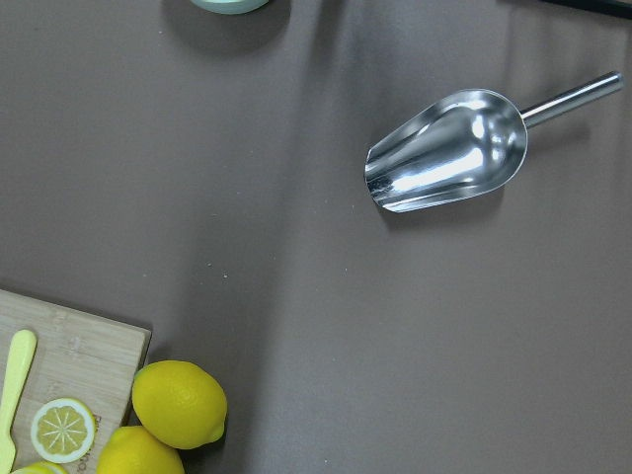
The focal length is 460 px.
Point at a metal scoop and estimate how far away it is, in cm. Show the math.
Location: (461, 148)
Edges: (370, 193), (612, 72)
Size in the image = sqrt((612 - 370)^2 + (193 - 72)^2) = 271 px
Real size: about 23.7 cm
Distance = focal length * real size / size in the image = 460 * 23.7 / 271 = 40.2 cm
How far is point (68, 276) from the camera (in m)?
0.45
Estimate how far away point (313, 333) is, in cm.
44.1
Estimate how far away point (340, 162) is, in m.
0.46
